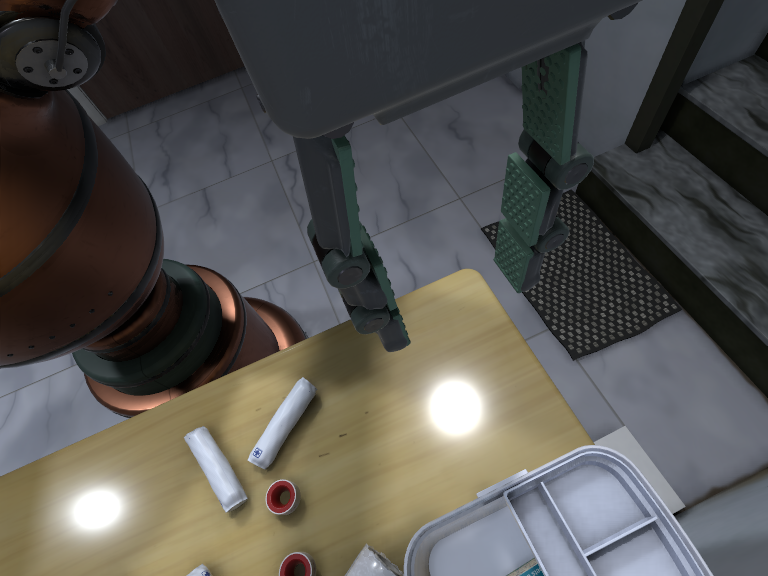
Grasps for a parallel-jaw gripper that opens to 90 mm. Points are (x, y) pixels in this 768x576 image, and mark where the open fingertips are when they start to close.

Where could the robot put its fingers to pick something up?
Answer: [[277, 526], [292, 470]]

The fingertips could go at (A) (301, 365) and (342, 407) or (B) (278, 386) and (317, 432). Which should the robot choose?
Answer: B

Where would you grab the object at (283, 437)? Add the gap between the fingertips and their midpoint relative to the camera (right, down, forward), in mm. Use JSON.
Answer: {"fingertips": [[271, 414], [302, 433]], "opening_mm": 46, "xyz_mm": [-113, 158, 500]}

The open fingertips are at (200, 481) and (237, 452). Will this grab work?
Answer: Yes

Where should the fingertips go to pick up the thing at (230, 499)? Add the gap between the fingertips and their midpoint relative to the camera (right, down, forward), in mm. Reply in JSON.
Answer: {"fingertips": [[201, 481], [236, 452]], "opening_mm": 47, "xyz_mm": [-186, 202, 486]}

